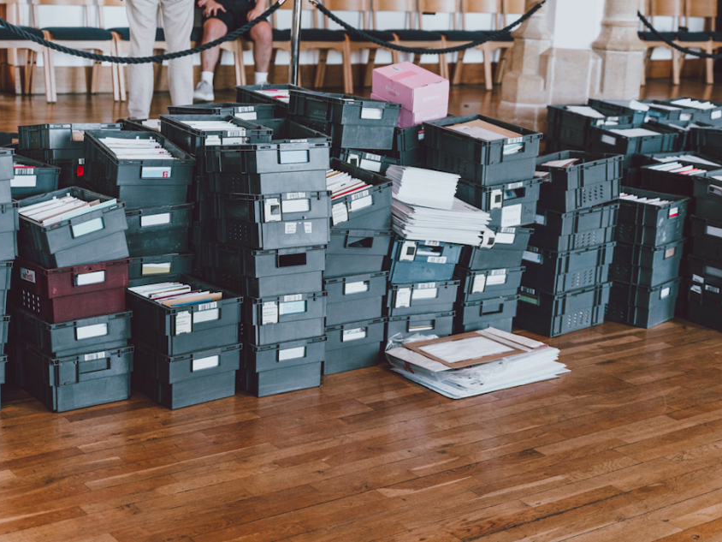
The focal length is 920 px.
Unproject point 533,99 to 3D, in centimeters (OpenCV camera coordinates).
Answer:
(132, -131, 708)

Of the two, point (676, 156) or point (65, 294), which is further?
point (676, 156)

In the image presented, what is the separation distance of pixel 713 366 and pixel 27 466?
3071mm

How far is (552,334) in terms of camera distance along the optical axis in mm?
4705

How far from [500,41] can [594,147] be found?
17.7 ft

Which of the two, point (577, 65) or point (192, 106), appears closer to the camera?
point (192, 106)

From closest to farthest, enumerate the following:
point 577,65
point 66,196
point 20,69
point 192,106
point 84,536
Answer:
point 84,536 → point 66,196 → point 192,106 → point 577,65 → point 20,69

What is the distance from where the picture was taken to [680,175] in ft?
17.0

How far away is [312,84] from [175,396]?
7094 mm

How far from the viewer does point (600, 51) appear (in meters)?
7.07

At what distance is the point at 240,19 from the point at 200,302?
581 cm

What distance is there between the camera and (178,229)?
4.01m

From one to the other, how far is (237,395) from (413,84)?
1.94 m

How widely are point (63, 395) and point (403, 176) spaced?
1.82 meters

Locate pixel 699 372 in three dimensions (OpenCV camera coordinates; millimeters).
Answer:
(1567, 471, 4269)

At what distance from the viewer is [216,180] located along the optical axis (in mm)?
3819

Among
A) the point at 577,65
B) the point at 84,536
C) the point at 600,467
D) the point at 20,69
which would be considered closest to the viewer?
the point at 84,536

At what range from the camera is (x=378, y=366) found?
4.20 meters

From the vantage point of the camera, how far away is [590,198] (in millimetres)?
4752

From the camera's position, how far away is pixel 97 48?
818 centimetres

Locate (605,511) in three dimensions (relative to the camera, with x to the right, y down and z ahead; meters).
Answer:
(0.78, 0.76, 2.93)

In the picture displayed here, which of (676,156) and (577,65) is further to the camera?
(577,65)

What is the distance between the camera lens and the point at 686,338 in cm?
478
